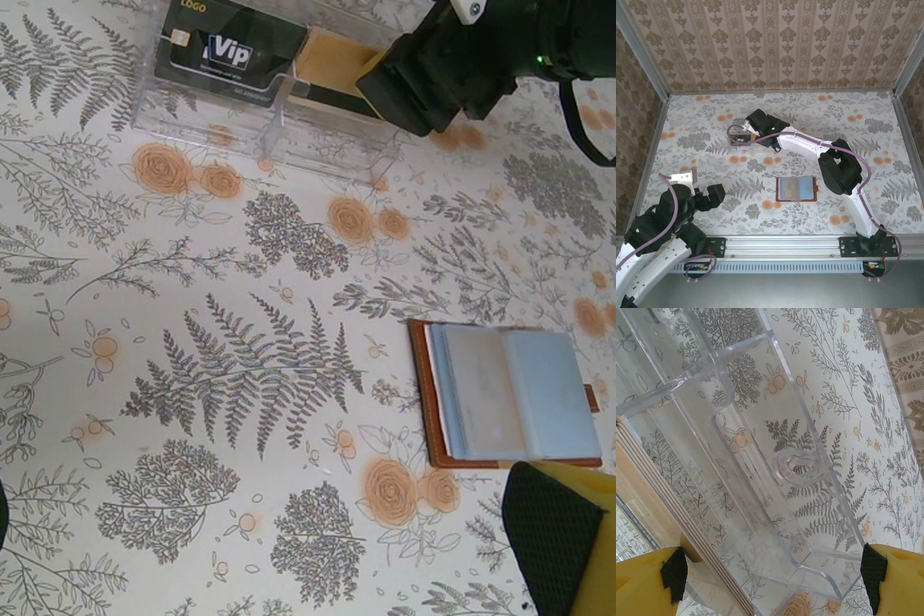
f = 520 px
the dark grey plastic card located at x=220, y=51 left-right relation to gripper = Left
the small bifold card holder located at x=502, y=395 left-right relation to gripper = Right
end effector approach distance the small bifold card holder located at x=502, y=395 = 232 mm
